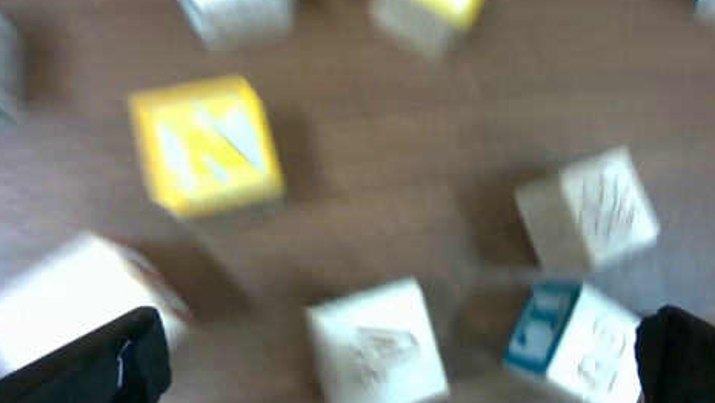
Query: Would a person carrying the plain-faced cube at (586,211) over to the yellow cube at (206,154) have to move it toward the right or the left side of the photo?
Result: left
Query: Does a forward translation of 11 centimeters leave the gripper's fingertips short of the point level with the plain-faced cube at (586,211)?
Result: nope
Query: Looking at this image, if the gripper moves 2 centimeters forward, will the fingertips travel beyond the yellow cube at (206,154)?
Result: nope
